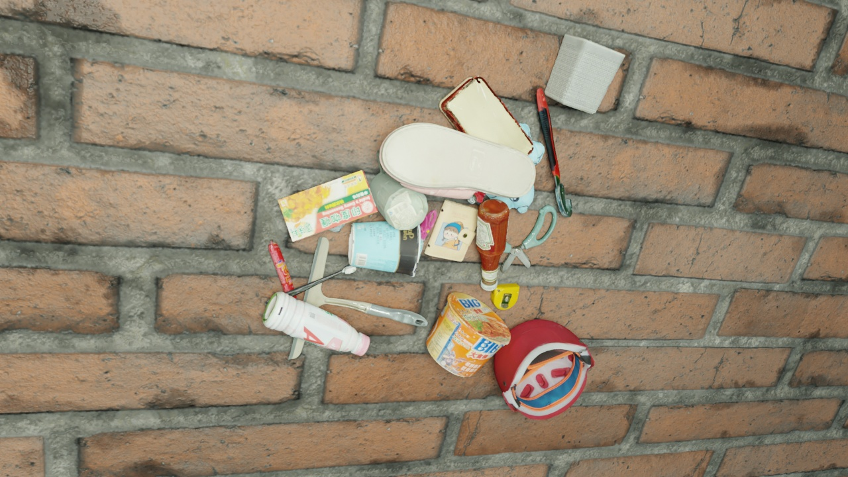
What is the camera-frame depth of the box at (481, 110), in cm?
106.7
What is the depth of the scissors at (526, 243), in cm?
122.9
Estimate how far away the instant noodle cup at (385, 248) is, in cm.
110.7
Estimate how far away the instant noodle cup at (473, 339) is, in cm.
122.0
